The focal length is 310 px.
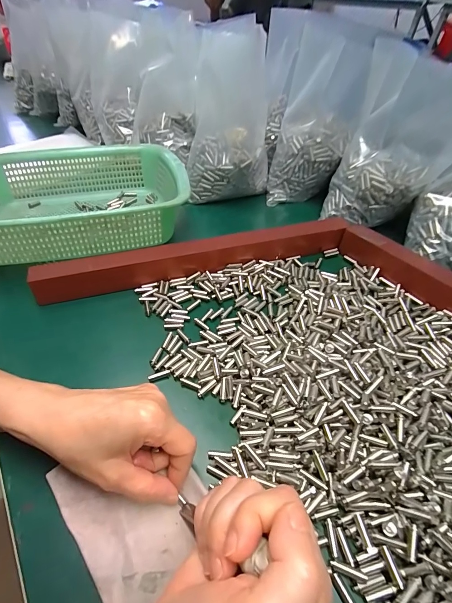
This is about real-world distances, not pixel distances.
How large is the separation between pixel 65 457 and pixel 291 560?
0.471 feet

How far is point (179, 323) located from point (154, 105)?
0.427m

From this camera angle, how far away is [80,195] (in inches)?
20.24

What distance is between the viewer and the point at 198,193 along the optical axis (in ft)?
1.694

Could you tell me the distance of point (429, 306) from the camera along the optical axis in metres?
0.369

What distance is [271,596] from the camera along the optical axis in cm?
11.0

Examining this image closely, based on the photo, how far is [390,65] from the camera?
0.387 metres

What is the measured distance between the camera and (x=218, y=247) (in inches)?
15.02

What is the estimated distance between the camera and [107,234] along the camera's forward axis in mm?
374

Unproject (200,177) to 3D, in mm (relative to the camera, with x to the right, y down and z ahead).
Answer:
(-43, -198, 501)

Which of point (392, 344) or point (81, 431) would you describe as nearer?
point (81, 431)

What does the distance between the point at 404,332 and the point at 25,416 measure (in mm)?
354

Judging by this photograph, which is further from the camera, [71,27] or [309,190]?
[71,27]

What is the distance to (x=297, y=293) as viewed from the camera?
36.8 centimetres

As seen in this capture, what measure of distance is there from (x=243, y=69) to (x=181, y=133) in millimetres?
135

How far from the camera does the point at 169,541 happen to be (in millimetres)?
200

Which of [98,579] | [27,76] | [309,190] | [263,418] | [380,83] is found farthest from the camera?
[27,76]

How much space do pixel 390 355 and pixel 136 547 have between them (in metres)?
0.262

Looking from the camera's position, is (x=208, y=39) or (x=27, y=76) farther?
(x=27, y=76)

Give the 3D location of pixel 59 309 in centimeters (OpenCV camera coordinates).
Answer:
(-19.6, 1.0, 34.7)

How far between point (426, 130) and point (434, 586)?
45.9 centimetres

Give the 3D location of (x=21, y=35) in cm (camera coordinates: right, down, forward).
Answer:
(-52.0, -67.1, 76.0)

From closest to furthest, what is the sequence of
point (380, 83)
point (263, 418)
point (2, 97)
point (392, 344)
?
point (263, 418) < point (392, 344) < point (380, 83) < point (2, 97)
